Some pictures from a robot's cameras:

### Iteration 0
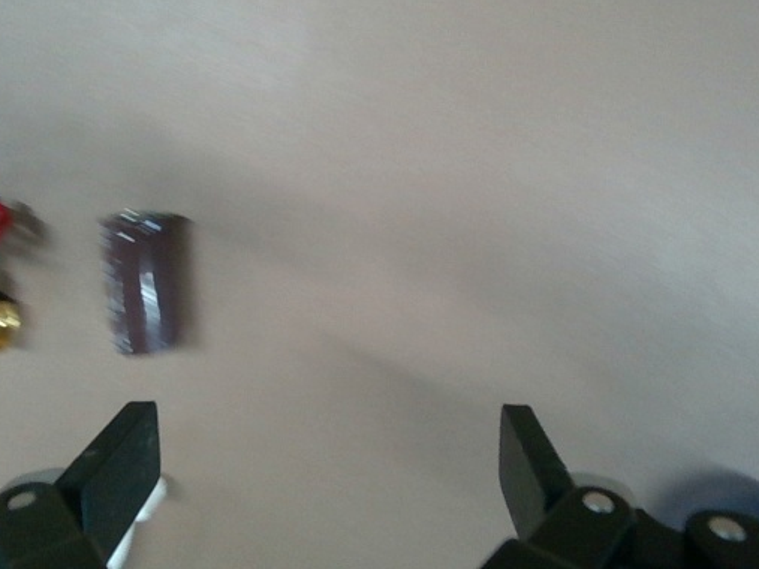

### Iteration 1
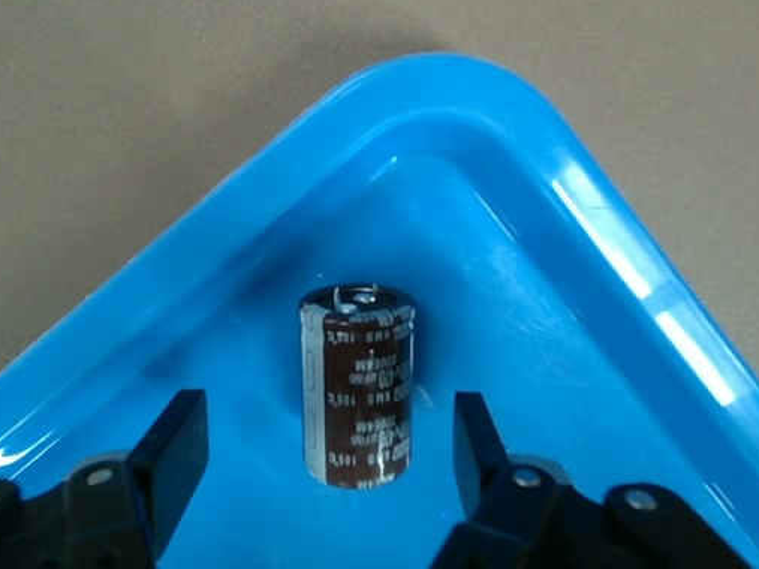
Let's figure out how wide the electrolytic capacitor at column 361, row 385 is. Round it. Roughly 3 centimetres.
